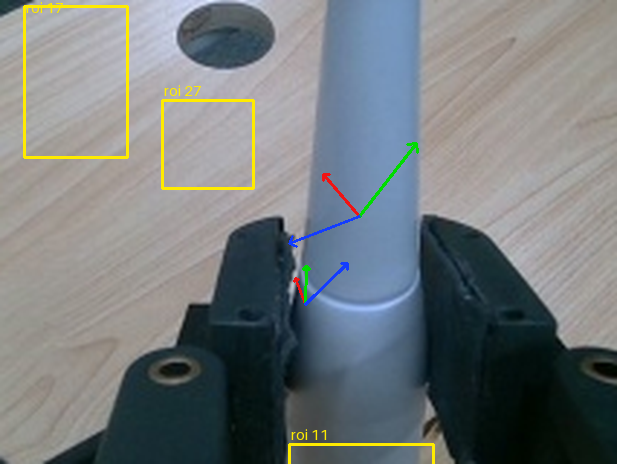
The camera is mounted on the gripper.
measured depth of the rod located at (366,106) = 3 inches
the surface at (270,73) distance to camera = 12 inches
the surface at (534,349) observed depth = 3 inches
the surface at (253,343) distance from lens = 3 inches
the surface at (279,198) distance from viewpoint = 11 inches
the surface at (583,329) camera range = 10 inches
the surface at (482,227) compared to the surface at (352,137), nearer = The surface at (352,137)
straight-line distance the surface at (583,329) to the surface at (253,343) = 8 inches
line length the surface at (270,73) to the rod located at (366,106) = 9 inches
